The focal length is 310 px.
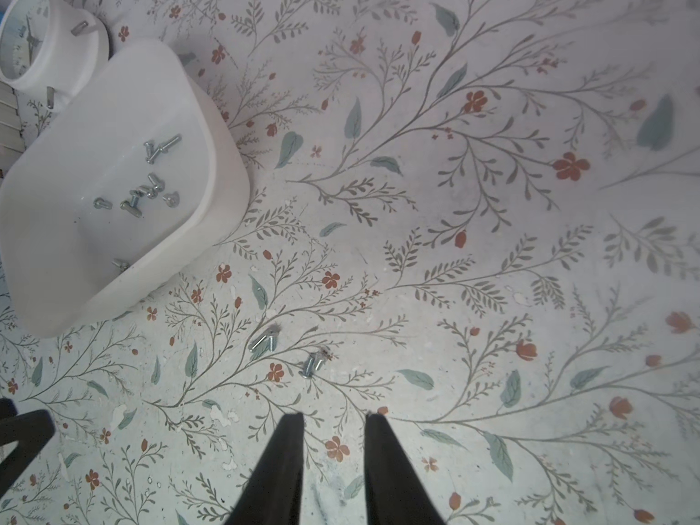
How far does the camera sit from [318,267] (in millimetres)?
254

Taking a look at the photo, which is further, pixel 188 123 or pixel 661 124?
pixel 188 123

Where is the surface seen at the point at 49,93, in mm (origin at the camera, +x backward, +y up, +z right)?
(-300, 166, -317)

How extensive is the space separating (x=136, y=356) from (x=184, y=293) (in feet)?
0.281

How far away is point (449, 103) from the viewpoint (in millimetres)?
232

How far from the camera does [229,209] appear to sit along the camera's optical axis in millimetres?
241

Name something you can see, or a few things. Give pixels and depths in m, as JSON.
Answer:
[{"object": "clock", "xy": [49, 52], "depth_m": 0.285}]

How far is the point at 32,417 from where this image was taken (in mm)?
162

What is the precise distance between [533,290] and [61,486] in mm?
503

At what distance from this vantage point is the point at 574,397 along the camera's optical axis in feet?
0.667

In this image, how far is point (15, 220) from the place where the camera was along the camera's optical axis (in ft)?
0.918

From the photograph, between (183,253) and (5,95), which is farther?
(5,95)

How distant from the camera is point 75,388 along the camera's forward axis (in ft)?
1.063

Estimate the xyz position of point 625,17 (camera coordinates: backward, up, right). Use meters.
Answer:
(-0.205, 0.147, 0.176)

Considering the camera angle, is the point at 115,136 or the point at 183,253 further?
the point at 115,136

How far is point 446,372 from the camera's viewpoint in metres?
0.224

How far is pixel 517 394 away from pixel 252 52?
1.127 feet

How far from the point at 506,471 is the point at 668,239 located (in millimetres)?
167
